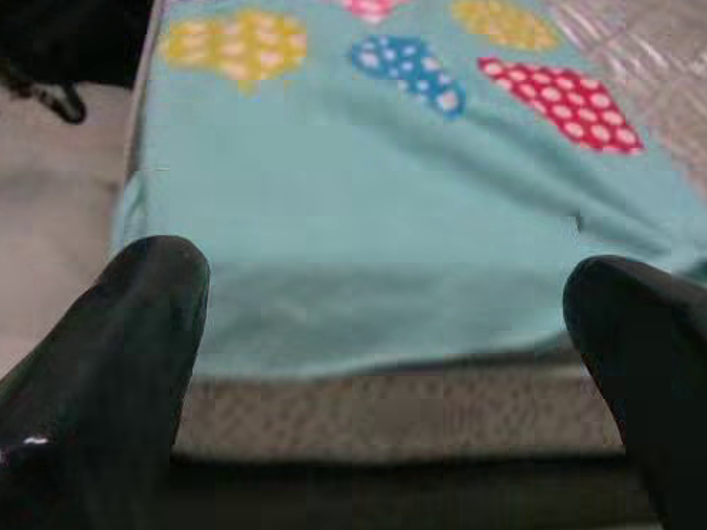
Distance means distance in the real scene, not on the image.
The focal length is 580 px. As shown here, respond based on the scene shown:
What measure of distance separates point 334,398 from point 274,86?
0.24 meters

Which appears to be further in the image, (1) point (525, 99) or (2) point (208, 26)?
(1) point (525, 99)

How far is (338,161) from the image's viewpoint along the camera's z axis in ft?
1.34

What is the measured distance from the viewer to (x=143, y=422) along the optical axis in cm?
7.5

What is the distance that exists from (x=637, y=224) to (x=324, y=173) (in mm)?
228

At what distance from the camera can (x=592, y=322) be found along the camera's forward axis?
9.6 centimetres

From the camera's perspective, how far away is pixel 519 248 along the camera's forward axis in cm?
39.3

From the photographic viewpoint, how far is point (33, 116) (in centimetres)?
101.8

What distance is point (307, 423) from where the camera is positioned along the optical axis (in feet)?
1.44

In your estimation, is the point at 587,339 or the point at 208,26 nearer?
the point at 587,339

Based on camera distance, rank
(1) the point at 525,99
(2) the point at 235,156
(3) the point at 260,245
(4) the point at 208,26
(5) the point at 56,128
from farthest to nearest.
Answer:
(5) the point at 56,128
(1) the point at 525,99
(4) the point at 208,26
(2) the point at 235,156
(3) the point at 260,245

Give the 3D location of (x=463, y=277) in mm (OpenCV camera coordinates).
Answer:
(71, 8, 370)

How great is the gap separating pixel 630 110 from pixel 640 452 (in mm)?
613

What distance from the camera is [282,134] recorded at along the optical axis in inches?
16.28

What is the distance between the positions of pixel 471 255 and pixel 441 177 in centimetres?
7.6

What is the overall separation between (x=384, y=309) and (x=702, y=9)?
93.6 centimetres

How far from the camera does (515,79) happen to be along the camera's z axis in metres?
0.58

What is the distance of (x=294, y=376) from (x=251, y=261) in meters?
0.08

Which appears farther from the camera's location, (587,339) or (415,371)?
(415,371)

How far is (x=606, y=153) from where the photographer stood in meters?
0.52

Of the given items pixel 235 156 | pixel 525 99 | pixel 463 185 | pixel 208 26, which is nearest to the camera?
pixel 235 156

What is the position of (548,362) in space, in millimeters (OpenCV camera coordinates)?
(137, 68, 410)

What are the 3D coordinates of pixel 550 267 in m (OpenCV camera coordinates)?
(0.132, 0.002, 0.388)
